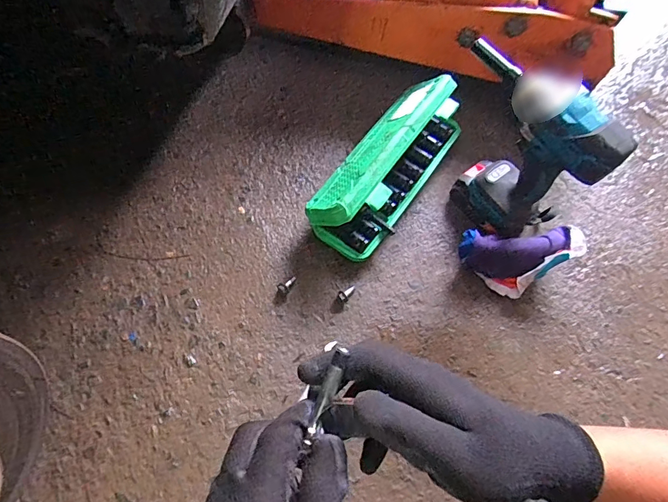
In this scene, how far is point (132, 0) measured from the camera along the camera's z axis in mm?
603

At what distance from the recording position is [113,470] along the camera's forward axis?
50.0 cm

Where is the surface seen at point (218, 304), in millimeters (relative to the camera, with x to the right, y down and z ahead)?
(-156, 72, 578)

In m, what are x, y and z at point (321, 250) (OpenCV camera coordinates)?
(-0.018, -0.001, 0.616)

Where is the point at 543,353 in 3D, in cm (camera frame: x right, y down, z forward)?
(28.3, 13.8, 57.7)

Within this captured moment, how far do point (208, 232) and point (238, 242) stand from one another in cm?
4.6

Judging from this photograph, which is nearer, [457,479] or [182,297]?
[457,479]

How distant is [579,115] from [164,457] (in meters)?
0.595

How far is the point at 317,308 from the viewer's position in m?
0.583

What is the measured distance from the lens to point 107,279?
58.6cm

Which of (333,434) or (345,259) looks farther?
(345,259)

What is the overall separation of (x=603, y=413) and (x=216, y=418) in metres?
0.491

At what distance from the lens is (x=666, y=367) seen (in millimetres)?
577

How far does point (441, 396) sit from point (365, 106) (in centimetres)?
57.2

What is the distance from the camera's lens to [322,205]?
554 mm

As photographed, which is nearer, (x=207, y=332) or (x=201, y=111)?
(x=207, y=332)

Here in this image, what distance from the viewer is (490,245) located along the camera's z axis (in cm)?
57.5

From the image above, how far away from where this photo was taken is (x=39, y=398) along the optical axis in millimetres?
300

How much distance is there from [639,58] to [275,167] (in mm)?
702

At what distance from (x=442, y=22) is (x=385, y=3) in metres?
0.090

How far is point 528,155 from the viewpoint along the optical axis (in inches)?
20.20

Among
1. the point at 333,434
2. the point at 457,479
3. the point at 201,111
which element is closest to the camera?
the point at 457,479

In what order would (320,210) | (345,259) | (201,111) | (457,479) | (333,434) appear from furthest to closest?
(201,111) > (345,259) > (320,210) > (333,434) > (457,479)
